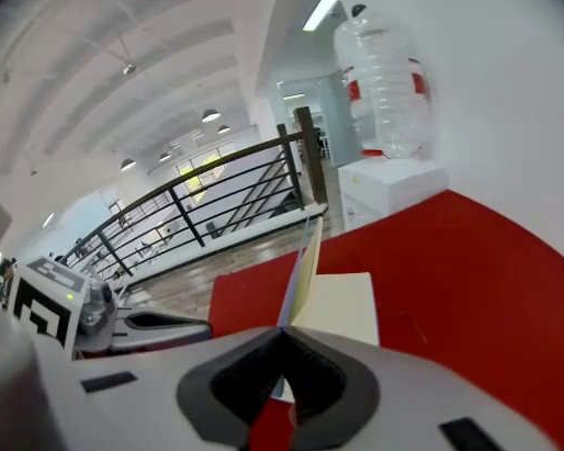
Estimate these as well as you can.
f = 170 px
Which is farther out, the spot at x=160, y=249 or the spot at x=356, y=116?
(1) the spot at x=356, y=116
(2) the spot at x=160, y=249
2
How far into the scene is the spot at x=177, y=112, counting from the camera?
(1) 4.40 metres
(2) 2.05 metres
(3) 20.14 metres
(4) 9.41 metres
1
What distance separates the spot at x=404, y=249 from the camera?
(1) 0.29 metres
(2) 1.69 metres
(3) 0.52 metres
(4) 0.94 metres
1
